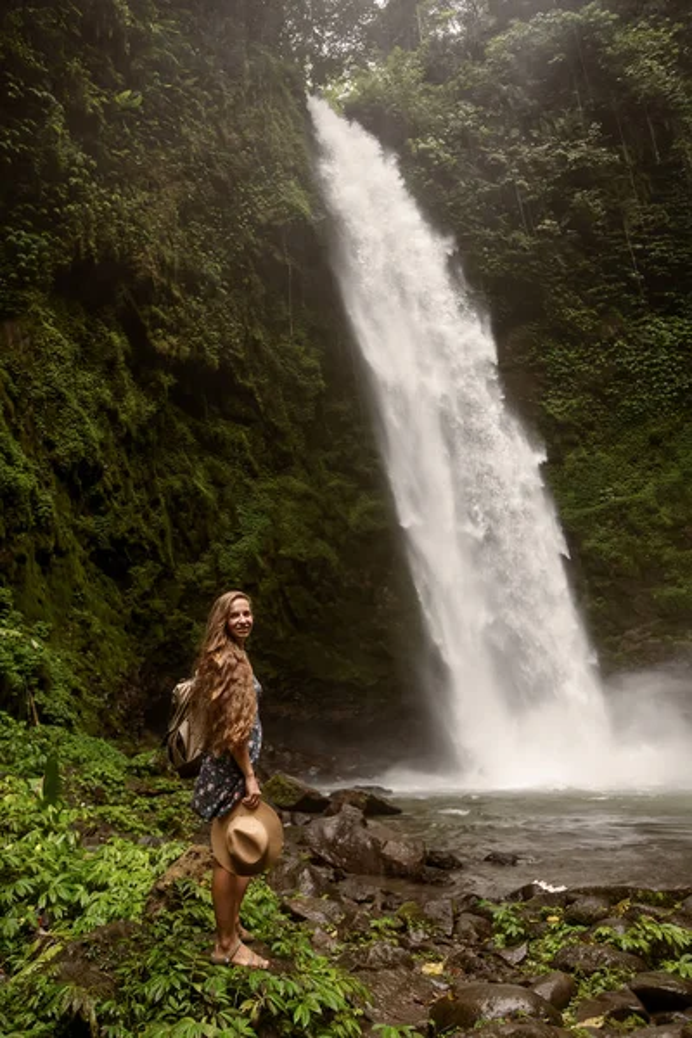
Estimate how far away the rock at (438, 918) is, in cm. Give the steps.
Opposite edges: (446, 898), (446, 936)
Physical size ≈ 25.5 cm
Size in pixels = 936 − 898 = 38 px
Focal length ≈ 740 px
Depth = focal length × physical size ÷ size in pixels = 740 × 25.5 ÷ 38 = 496.6 cm
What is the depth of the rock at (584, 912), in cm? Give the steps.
Opposite edges: (564, 911), (609, 911)
Physical size ≈ 28.6 cm
Size in pixels = 609 − 564 = 45 px
Depth = focal length × physical size ÷ size in pixels = 740 × 28.6 ÷ 45 = 470.3 cm
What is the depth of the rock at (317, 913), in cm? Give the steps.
Opposite edges: (282, 904), (345, 917)
Physical size ≈ 39.9 cm
Size in pixels = √((345 − 282)² + (917 − 904)²) = 64 px
Depth = focal length × physical size ÷ size in pixels = 740 × 39.9 ÷ 64 = 461.3 cm
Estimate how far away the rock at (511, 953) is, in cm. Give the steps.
Opposite edges: (497, 954), (528, 946)
Physical size ≈ 18.0 cm
Size in pixels = √((528 − 497)² + (954 − 946)²) = 32 px
Depth = focal length × physical size ÷ size in pixels = 740 × 18.0 ÷ 32 = 416.2 cm
